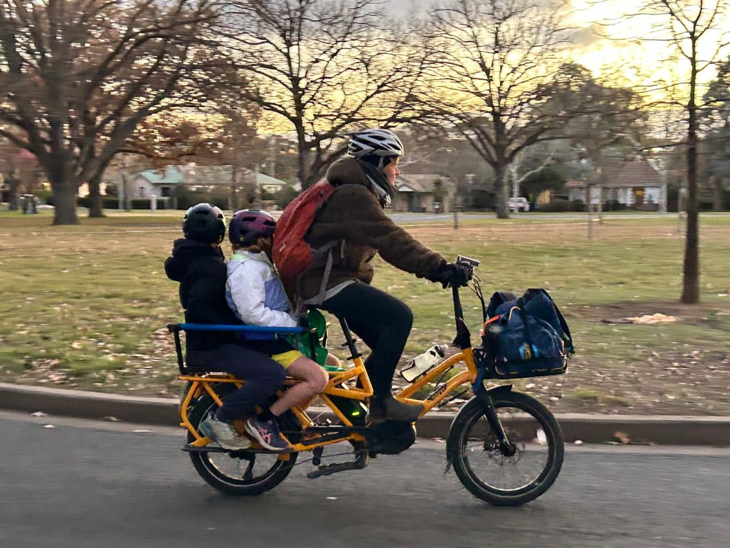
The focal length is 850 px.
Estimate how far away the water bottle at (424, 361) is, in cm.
456.6
